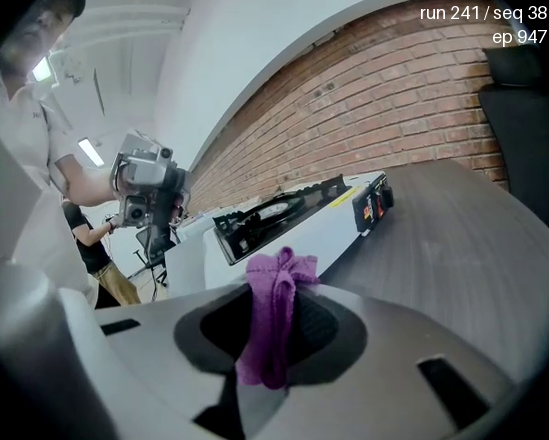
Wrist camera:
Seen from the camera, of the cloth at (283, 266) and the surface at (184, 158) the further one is the surface at (184, 158).
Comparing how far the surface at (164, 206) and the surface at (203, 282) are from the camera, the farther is the surface at (203, 282).
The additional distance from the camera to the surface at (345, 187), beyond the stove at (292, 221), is 4 centimetres.
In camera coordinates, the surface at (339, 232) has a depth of 16 centimetres.
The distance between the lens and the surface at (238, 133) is 98 centimetres.
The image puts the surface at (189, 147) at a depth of 136 centimetres.
